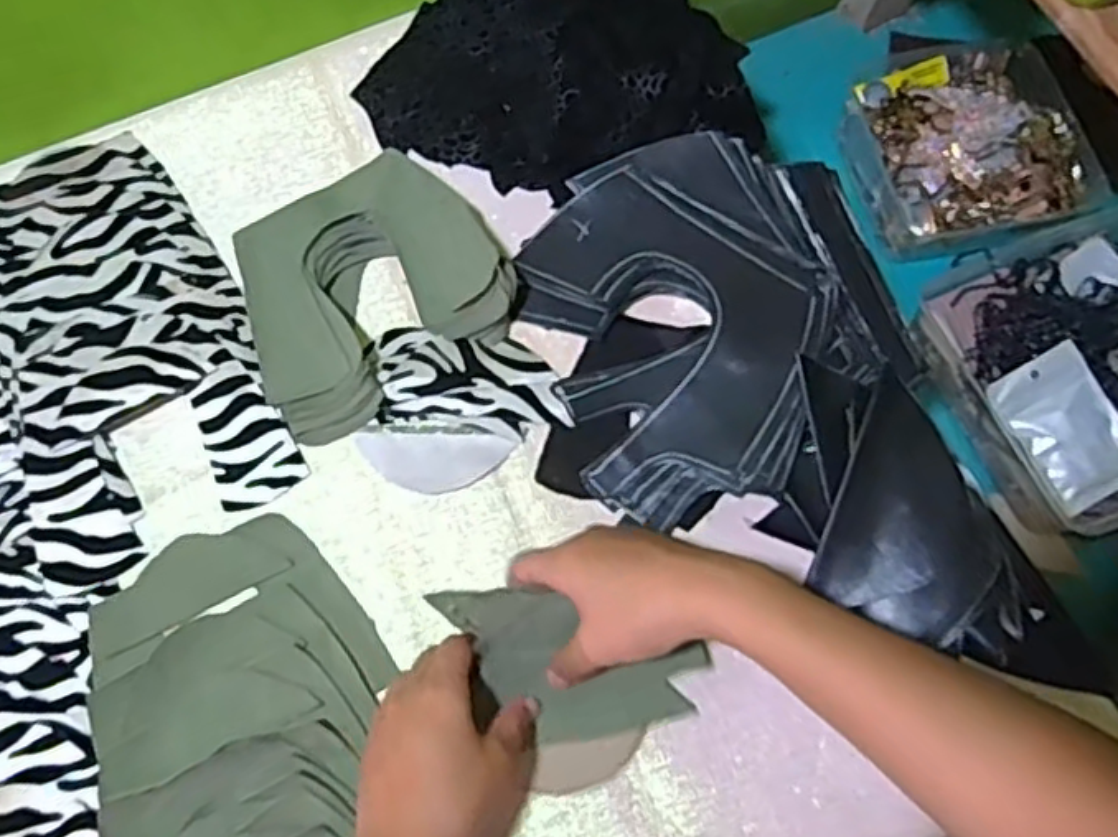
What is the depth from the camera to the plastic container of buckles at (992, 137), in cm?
72.5
